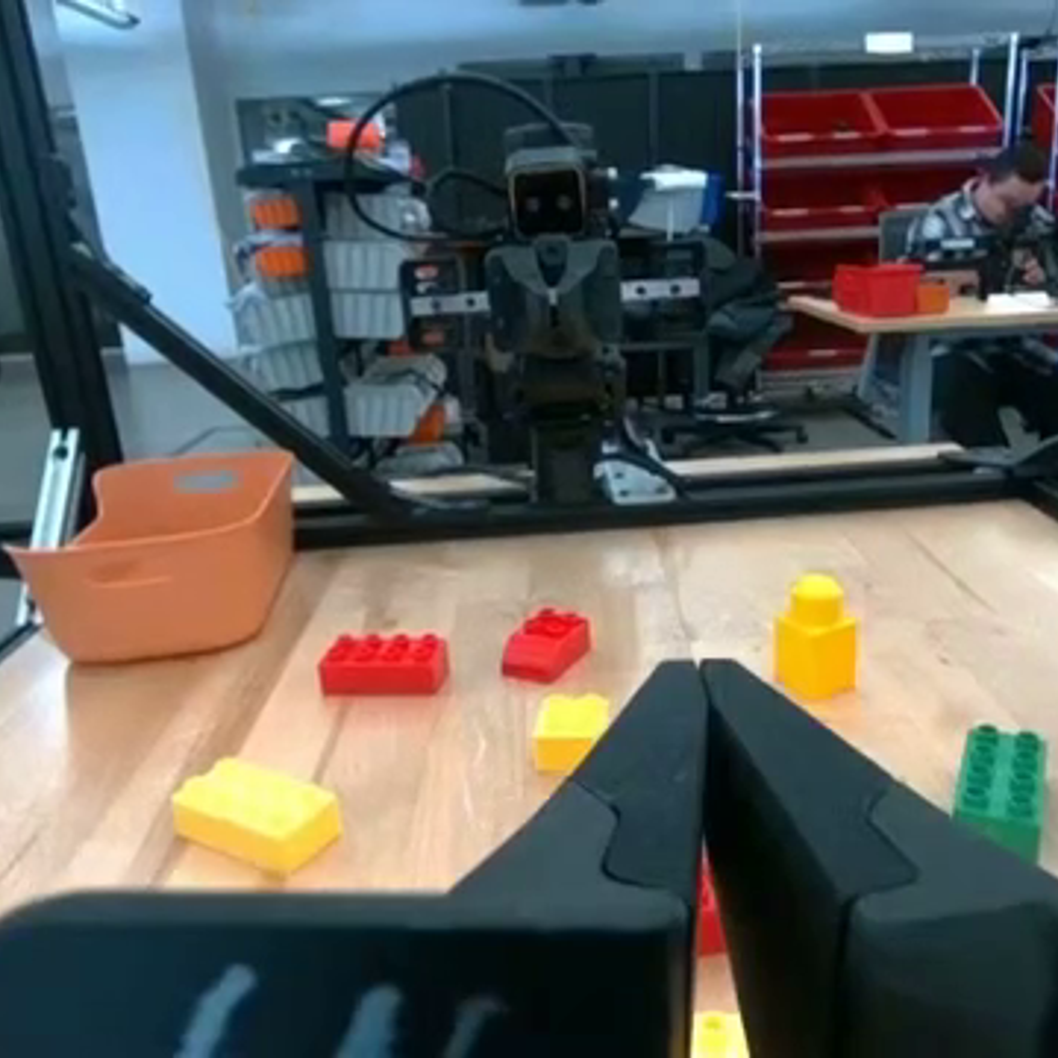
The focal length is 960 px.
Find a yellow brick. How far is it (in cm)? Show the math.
Pixel: (254, 812)
Endpoints: (242, 859), (269, 775)
Span in the image = √((269 − 242)² + (859 − 775)²) = 88 px
Real span ≈ 3.4 cm
Distance = focal length × real span / span in the image = 960 × 3.4 / 88 = 37.1 cm
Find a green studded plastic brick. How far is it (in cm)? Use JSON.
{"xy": [997, 809], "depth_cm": 35.9}
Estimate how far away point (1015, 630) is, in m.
0.54
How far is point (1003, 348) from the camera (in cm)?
303.7
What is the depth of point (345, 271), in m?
2.91
